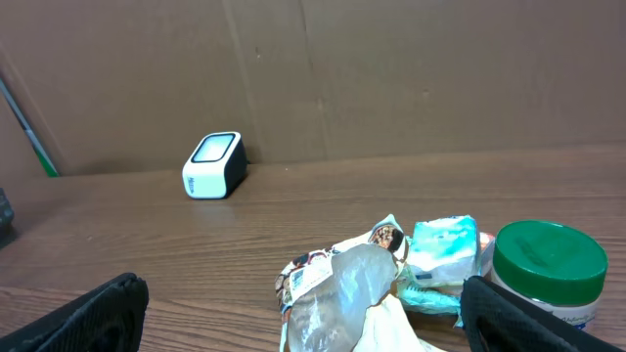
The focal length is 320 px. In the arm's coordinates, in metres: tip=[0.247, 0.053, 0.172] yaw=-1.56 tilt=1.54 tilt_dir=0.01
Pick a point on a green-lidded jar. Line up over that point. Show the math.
Green-lidded jar: pixel (551, 260)
Spot straight below the gripper: below the image
Offset right in the image ≈ 0.149 m
Offset up in the image ≈ 0.098 m
Image right, in the arm's axes = (cos(yaw), sin(yaw)) = (cos(-1.56), sin(-1.56)) = (0.011, -1.000)
Image up, in the arm's axes = (-sin(yaw), cos(yaw)) = (1.000, 0.011)
Move = offset right * image right + offset up * image up = 0.149 * (0.011, -1.000) + 0.098 * (1.000, 0.011) = (0.100, -0.148) m
New position = tip + move = (0.247, 0.053) + (0.100, -0.148) = (0.347, -0.095) m
Distance to move = sqrt(0.100^2 + (-0.148)^2) = 0.179 m
Lined up already (within 0.02 m)? 0.179 >= 0.02, so no
